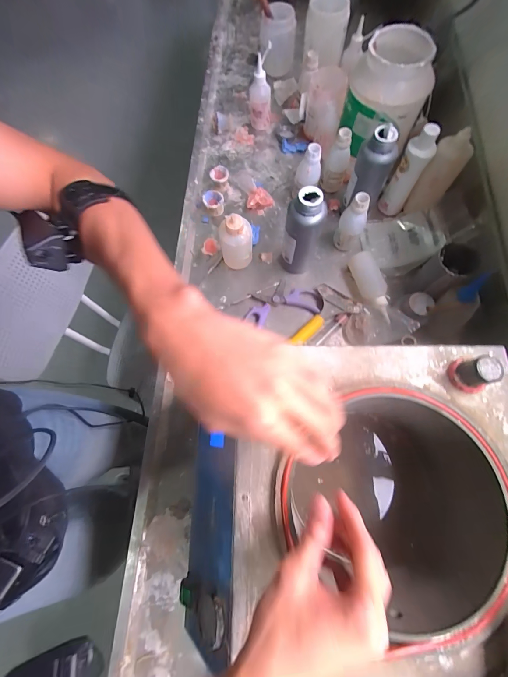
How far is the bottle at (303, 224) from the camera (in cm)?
55.5
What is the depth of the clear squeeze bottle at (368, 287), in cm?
60.4
